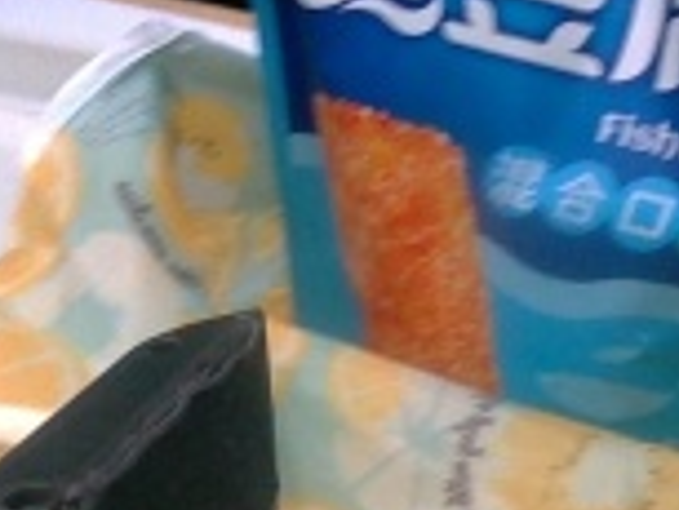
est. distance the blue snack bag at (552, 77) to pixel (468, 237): 4.2 cm.
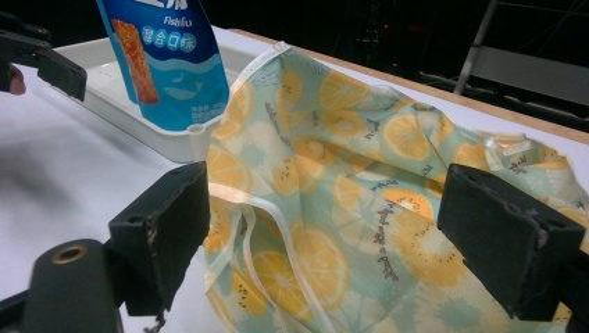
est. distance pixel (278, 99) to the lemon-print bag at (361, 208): 8.1 cm.
